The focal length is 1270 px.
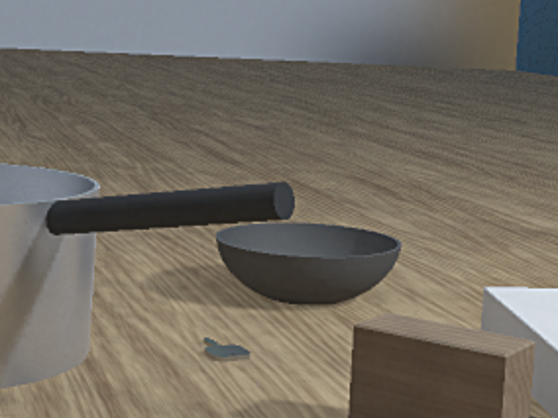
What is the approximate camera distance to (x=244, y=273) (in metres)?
1.04

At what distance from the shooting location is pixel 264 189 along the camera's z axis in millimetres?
718

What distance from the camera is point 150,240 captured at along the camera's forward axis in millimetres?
1303

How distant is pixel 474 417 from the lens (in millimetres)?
703

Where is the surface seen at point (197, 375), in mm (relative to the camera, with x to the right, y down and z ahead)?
(-53, 109, 847)

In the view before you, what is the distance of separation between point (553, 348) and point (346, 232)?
381mm

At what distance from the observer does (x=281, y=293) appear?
1.03 m

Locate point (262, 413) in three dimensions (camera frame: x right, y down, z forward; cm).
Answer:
(-0.9, 12.3, 77.6)

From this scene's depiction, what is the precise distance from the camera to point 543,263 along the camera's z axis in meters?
1.27

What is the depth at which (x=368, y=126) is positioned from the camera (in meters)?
2.66

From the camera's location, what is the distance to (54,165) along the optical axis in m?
1.82

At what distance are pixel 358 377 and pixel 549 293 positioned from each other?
0.816 ft
